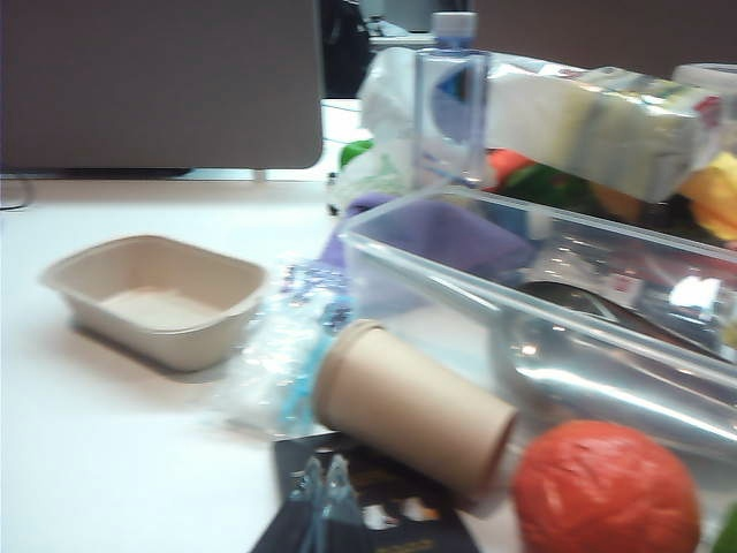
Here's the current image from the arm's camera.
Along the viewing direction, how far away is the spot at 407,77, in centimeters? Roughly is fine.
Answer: Roughly 45 cm from the viewpoint.
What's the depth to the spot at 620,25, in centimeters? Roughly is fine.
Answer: Roughly 67 cm.
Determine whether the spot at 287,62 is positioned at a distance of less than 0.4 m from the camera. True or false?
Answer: False.
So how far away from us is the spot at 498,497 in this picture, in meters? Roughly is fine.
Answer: Maybe 0.29 m.
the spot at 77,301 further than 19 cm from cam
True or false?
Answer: True.
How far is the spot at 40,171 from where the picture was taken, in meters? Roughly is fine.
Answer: I'd estimate 0.82 m.
